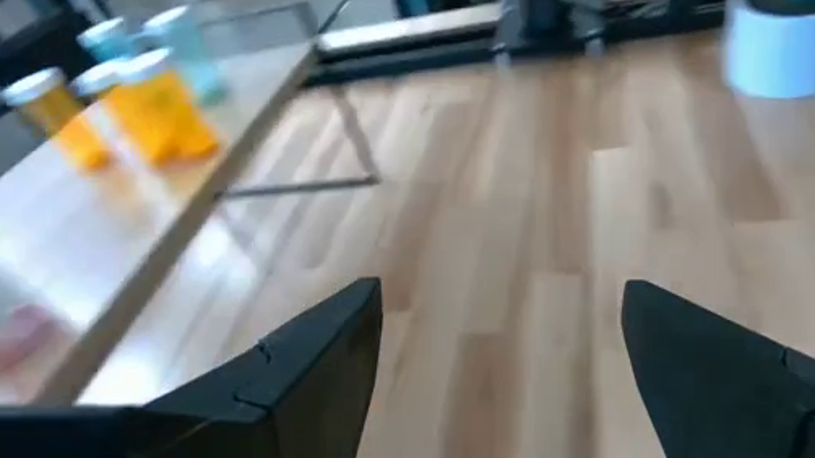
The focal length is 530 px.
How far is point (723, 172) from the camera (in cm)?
41.7
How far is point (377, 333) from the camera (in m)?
0.098
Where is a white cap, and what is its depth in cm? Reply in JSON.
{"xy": [138, 69], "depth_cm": 29.8}
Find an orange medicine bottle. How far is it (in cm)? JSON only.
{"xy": [36, 95], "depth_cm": 31.8}
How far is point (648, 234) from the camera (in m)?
0.390
